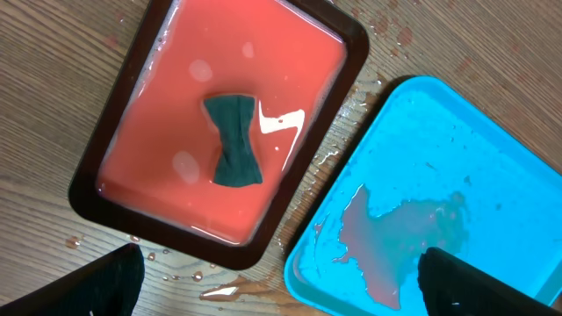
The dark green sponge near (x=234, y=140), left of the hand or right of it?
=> left
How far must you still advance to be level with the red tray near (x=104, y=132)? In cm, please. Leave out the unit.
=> 16.7
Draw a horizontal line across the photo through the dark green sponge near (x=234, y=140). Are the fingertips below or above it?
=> below
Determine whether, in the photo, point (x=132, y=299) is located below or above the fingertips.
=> below
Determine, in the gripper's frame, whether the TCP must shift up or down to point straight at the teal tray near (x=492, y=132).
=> down
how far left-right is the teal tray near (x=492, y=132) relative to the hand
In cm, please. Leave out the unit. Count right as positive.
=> +25.8
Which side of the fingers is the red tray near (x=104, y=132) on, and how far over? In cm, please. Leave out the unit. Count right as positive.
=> -15.8
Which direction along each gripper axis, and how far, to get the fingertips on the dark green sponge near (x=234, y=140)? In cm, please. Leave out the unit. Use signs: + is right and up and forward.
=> [-4.4, -3.1, +18.0]
